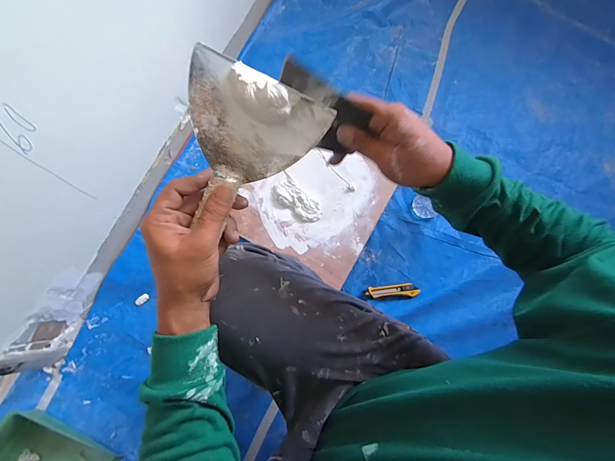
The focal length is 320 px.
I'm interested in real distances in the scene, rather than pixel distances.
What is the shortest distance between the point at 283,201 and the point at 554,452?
0.780 metres

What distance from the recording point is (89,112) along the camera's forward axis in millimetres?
716

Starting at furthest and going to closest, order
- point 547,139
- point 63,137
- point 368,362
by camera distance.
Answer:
point 547,139 > point 63,137 > point 368,362

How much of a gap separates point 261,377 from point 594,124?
128.8 cm

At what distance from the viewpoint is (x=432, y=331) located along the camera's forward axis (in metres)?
0.851

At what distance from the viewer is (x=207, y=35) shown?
954 mm

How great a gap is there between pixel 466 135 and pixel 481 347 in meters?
0.651

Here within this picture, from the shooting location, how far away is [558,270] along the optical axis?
33.9 centimetres

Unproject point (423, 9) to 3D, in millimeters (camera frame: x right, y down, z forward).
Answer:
(418, -795, 1152)

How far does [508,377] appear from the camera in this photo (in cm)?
26.1

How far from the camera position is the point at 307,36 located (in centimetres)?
109.2

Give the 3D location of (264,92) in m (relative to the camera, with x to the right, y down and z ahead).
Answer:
(-0.040, -0.125, 0.291)

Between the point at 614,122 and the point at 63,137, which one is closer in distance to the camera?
the point at 63,137

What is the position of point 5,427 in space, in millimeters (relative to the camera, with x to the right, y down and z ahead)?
(-696, 454, 736)

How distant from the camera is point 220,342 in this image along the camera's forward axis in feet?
1.198

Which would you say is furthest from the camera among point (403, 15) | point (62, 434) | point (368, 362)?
point (403, 15)

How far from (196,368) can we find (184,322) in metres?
0.047

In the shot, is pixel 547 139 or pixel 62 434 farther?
pixel 547 139

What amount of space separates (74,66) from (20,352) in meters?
0.631

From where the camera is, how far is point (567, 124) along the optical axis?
104.4 cm

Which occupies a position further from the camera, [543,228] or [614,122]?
[614,122]

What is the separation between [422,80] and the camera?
3.547 ft

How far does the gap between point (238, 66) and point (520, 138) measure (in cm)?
103.7
